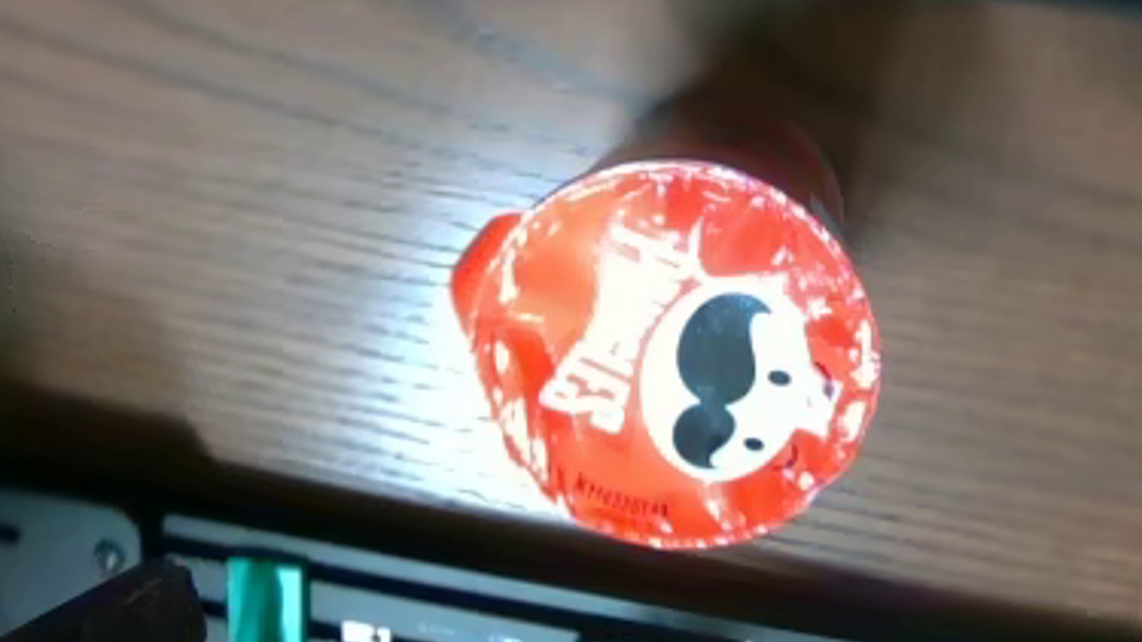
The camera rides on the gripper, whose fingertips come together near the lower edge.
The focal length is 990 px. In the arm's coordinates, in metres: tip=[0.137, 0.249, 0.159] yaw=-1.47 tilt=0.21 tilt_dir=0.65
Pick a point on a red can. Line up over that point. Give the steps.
Red can: pixel (662, 305)
Going straight down, the gripper lands at: (718, 363)
Offset right in the image ~ -0.009 m
Offset up in the image ~ 0.010 m
Image right, in the arm's axes = (cos(yaw), sin(yaw)) = (cos(-1.47), sin(-1.47)) = (0.101, -0.995)
Image up, in the arm's axes = (-sin(yaw), cos(yaw)) = (0.995, 0.101)
Move = offset right * image right + offset up * image up = -0.009 * (0.101, -0.995) + 0.010 * (0.995, 0.101) = (0.009, 0.010) m
New position = tip + move = (0.137, 0.249) + (0.009, 0.010) = (0.146, 0.259) m
Distance to move = sqrt(0.009**2 + 0.010**2) = 0.013 m
Lined up already (within 0.02 m)? 0.013 < 0.02, so yes
